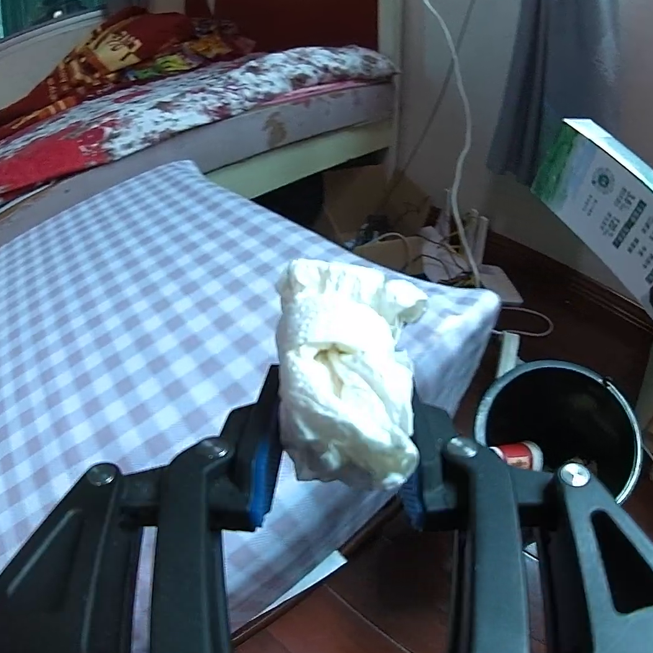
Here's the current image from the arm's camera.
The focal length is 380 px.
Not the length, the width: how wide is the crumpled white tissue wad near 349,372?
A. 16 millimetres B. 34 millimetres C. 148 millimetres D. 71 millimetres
B.
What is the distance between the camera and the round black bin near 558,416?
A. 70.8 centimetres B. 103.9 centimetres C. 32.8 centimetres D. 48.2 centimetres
D.
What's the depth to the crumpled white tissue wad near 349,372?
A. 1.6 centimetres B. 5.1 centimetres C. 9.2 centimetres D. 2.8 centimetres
C.
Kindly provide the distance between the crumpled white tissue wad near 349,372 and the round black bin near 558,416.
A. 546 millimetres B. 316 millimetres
A.
